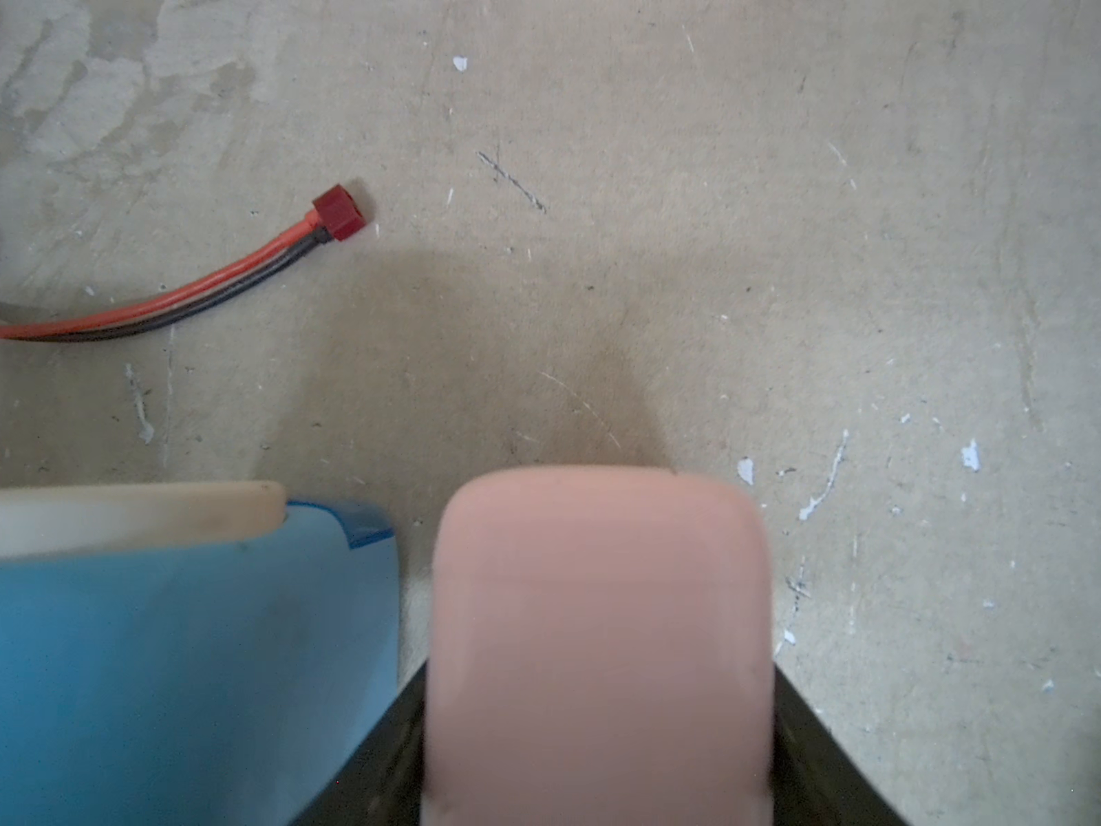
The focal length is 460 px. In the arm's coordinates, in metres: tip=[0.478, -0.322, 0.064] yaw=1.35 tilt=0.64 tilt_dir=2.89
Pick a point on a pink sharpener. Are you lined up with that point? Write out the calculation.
Pink sharpener: pixel (601, 608)
Where the gripper would land if lowered straight down: (603, 667)
Offset right in the image: about 0.000 m
Offset up in the image: about 0.018 m
Image right, in the arm's axes = (cos(yaw), sin(yaw)) = (cos(1.35), sin(1.35)) = (0.219, 0.976)
Image up, in the arm's axes = (-sin(yaw), cos(yaw)) = (-0.976, 0.219)
Move = offset right * image right + offset up * image up = 0.000 * (0.219, 0.976) + 0.018 * (-0.976, 0.219) = (-0.018, 0.004) m
Target = tip + move = (0.478, -0.322) + (-0.018, 0.004) = (0.460, -0.318) m
Length of the move = sqrt((-0.018)^2 + 0.004^2) = 0.018 m
Lined up (within 0.02 m)? 0.018 < 0.02, so yes
